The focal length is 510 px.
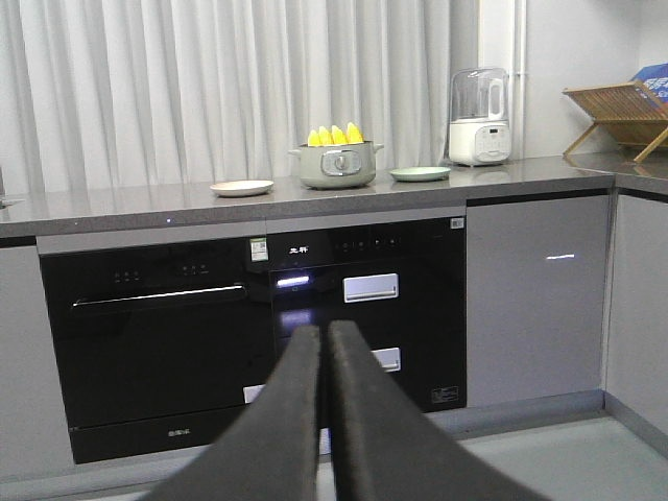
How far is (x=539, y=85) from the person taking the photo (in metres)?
2.113

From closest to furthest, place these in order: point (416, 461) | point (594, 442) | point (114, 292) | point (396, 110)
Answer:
point (416, 461) < point (114, 292) < point (594, 442) < point (396, 110)

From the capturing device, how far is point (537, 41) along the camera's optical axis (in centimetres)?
207.4

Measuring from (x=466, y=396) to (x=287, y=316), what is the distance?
638 millimetres

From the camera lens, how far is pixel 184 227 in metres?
1.391

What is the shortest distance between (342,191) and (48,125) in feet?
3.717

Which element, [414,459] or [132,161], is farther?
[132,161]

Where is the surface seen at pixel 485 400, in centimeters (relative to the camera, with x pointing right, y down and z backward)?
(52.1, 54.8, -166.5)

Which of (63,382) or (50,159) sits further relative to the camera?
(50,159)

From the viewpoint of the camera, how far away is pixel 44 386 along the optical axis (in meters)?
1.417

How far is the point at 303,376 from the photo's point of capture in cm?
9.2

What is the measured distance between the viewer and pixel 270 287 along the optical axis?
146.6 cm

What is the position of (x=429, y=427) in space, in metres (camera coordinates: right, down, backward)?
(0.016, 0.029, -0.077)

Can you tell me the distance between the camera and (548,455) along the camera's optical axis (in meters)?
1.567

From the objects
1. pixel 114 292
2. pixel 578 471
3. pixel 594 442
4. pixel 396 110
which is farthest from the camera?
pixel 396 110

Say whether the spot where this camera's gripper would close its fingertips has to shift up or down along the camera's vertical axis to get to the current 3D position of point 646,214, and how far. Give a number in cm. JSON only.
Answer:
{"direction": "up", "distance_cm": 6.8}

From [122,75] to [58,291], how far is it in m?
0.874

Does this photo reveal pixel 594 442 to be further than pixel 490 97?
No

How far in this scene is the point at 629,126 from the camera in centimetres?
197.5

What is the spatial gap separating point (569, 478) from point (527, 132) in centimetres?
130.1

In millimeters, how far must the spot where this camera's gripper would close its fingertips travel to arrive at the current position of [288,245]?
1331

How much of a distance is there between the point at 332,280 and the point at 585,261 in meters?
0.786

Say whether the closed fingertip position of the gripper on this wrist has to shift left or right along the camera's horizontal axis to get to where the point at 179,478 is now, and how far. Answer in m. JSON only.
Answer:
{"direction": "left", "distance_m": 0.017}

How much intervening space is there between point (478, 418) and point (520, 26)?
4.804 ft

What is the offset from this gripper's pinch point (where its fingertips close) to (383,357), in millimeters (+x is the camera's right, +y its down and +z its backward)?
(185, 361, -1452)

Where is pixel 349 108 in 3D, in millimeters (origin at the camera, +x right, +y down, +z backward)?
(105, -466, -2015)

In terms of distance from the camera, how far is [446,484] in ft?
0.198
